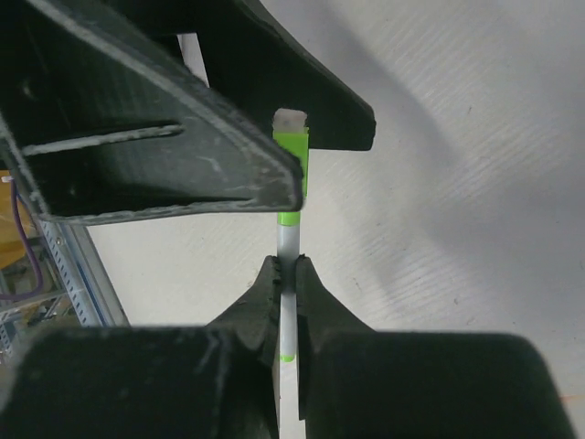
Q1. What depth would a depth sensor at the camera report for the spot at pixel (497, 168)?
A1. About 16 centimetres.

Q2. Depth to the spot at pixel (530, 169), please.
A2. About 15 centimetres.

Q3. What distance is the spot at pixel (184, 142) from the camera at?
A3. About 9 centimetres.

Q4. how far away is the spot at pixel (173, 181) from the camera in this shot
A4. About 10 centimetres.

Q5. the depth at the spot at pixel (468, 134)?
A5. About 17 centimetres.

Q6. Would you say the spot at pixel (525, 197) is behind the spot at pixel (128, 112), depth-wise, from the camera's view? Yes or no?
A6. Yes.

